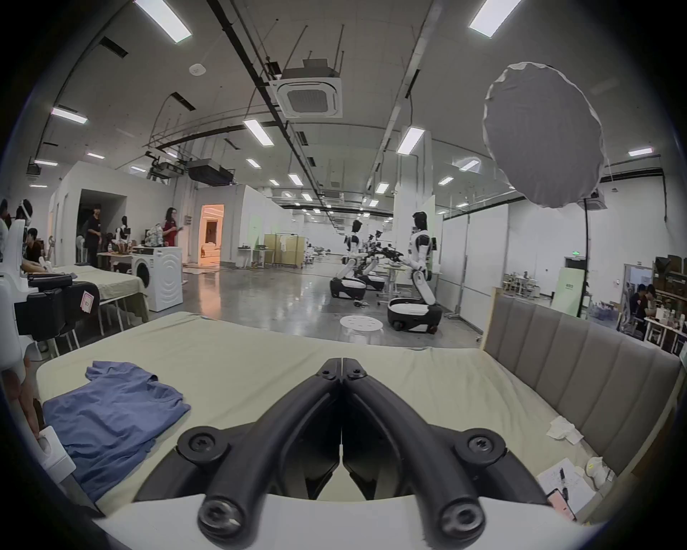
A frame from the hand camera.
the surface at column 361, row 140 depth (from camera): 600 cm
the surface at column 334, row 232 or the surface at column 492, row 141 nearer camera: the surface at column 492, row 141
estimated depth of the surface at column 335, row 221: 794 cm
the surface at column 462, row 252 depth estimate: 311 cm
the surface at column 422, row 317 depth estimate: 233 cm
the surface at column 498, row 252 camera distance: 213 cm
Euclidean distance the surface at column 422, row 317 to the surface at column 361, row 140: 634 cm
